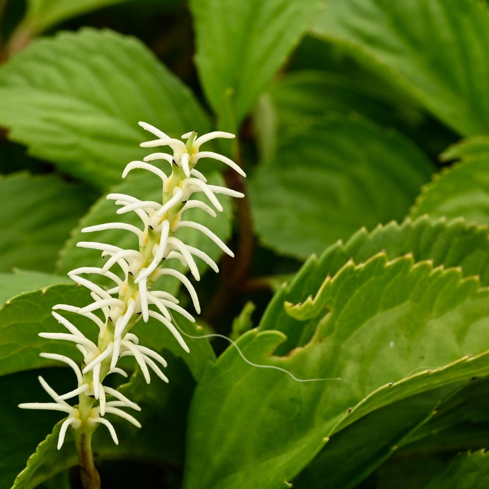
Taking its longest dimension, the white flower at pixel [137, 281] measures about 5.2 cm.
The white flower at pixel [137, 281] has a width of 2.1 cm.
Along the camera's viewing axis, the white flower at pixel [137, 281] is 15.3 cm out.
